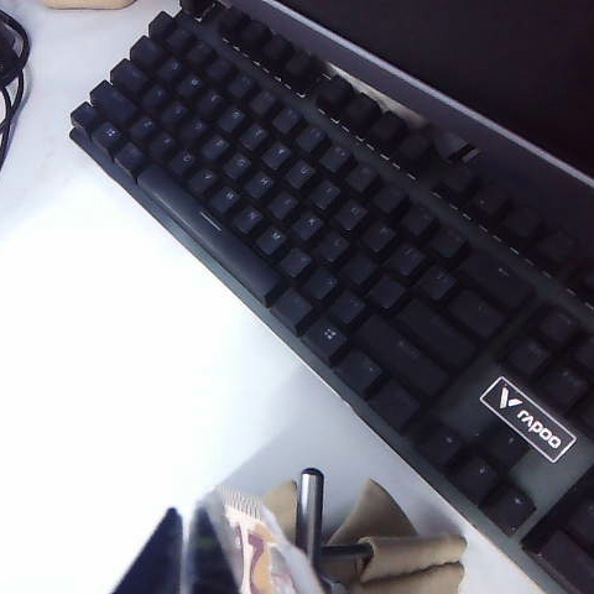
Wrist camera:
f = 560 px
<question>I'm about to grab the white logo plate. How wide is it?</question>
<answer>about 1.6 cm</answer>
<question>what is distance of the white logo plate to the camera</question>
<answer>about 26.1 cm</answer>
